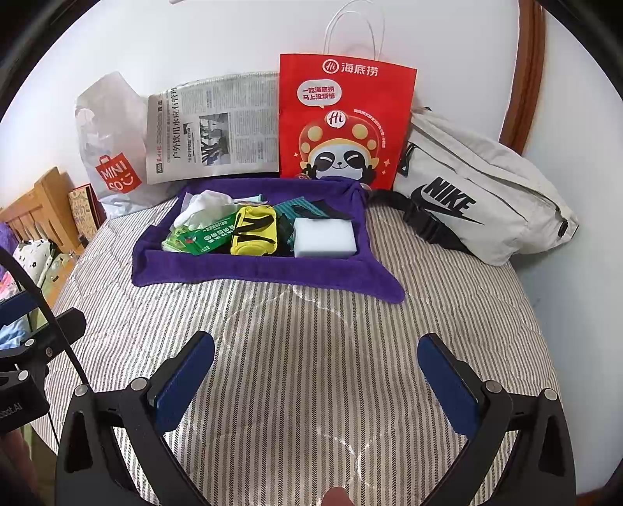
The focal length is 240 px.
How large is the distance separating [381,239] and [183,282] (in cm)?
31.4

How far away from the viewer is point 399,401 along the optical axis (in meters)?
0.21

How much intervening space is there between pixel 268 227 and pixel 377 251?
0.17 m

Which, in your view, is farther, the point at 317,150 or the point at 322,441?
the point at 317,150

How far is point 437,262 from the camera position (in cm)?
35.5

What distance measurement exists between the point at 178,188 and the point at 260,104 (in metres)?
0.26

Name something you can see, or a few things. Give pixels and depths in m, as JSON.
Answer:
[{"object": "green packet", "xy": [210, 236], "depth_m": 0.330}, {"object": "purple towel", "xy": [249, 271], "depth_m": 0.302}, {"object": "white sponge block", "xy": [324, 238], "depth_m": 0.314}]

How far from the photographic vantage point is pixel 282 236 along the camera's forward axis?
33.2 cm

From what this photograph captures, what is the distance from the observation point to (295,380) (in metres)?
0.23

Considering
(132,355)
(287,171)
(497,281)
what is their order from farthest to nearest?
(287,171), (497,281), (132,355)

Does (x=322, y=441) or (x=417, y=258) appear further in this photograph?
(x=417, y=258)

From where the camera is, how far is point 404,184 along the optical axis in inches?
16.39

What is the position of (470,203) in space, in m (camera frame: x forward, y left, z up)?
(0.328, -0.256, 0.101)

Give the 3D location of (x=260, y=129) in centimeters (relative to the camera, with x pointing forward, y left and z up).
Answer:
(37.5, 10.0, 24.3)

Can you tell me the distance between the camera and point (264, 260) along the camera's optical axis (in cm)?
29.4

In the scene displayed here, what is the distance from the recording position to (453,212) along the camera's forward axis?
35.9 centimetres

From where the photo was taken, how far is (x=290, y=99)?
0.34m

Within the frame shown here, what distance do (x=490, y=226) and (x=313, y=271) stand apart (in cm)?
29.9
